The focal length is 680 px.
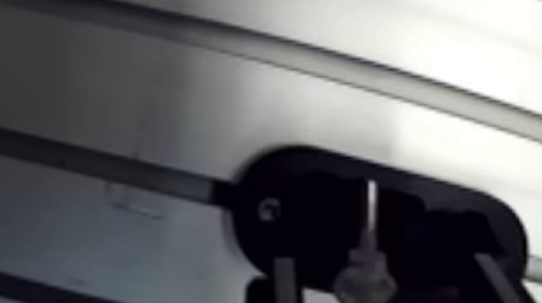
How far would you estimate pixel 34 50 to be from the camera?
21.4cm

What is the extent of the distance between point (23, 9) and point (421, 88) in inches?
5.40

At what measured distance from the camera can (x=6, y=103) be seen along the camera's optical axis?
215 mm

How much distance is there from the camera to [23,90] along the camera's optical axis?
21.5 cm

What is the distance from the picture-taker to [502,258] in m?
0.219

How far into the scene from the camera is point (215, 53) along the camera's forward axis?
218 mm

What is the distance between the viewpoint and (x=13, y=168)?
21.7 cm

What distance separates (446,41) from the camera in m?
0.222

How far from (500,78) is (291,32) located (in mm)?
74

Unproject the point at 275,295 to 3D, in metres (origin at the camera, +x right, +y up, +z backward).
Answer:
(0.001, -0.033, -0.154)

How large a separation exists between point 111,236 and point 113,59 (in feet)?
0.194

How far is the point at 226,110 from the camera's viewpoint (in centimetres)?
22.0

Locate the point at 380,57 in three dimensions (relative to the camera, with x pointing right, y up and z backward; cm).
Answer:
(3.6, 3.1, -22.1)

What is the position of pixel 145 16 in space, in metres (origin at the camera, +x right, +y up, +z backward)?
(-0.042, 0.045, -0.221)

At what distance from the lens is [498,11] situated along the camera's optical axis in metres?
0.222

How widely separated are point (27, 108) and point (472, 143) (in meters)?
0.151

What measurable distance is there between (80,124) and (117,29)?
0.033m

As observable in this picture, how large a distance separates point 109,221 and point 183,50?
6.2 centimetres
